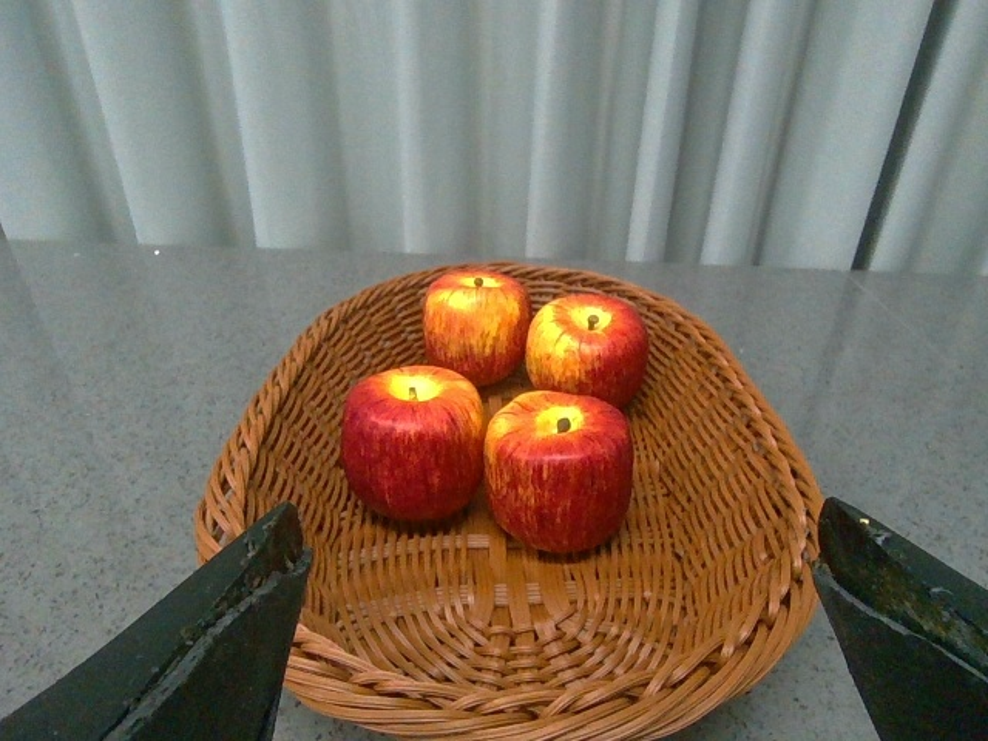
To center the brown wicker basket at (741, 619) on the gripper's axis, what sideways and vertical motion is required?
right: 6.4 centimetres and down: 8.2 centimetres
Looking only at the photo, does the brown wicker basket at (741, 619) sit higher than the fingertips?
no
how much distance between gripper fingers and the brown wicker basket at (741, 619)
11.2 centimetres
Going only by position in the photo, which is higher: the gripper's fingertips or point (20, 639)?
the gripper's fingertips
